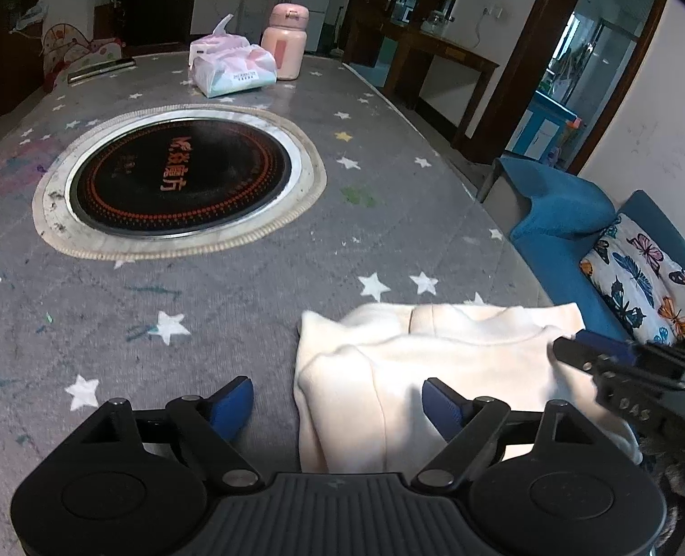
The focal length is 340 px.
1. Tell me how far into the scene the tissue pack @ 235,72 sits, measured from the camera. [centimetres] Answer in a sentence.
The depth of the tissue pack @ 235,72 is 41.7 cm.
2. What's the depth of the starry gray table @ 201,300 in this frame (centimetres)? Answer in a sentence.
Looking through the camera, the starry gray table @ 201,300 is about 20.1 cm away.
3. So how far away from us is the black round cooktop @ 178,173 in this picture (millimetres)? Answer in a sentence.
The black round cooktop @ 178,173 appears at a camera distance of 290 mm.
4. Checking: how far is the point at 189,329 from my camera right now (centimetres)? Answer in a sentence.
The point at 189,329 appears at a camera distance of 18.5 cm.
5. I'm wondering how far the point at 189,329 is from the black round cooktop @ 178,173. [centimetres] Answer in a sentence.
As the crow flies, the black round cooktop @ 178,173 to the point at 189,329 is 18.3 cm.
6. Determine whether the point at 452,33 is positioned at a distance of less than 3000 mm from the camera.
Yes.
